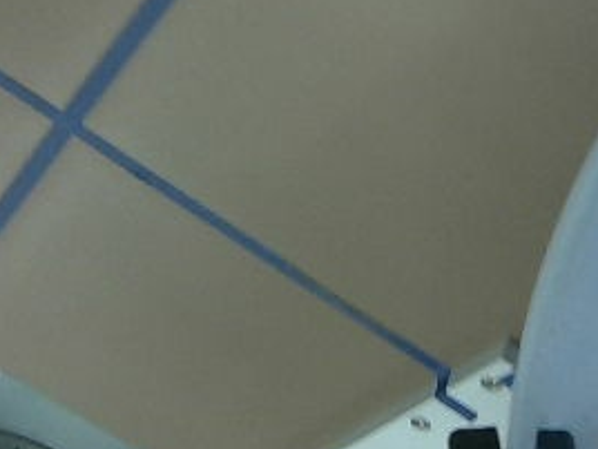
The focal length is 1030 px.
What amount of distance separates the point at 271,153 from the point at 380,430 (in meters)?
0.16

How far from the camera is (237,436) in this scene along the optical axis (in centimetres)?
59.8

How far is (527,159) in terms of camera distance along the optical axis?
411 millimetres

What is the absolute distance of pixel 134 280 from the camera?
21.16 inches

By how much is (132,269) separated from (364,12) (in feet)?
0.68

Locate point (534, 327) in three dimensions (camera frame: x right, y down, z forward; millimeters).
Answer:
(37, 16, 164)

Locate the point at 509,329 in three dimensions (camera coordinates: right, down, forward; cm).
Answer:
(9.9, 4.9, 48.4)

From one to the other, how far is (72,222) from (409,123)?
189 millimetres

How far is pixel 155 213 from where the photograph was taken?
1.661 feet

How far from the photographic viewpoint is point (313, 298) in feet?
1.70

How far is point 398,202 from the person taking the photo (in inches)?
17.77

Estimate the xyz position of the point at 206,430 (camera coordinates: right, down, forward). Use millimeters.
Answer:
(-50, 113, 600)

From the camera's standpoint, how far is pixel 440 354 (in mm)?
517

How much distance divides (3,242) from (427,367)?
220mm

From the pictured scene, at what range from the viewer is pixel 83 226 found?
522 mm

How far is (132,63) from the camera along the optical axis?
445 mm

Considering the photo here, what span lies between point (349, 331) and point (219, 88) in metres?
0.15
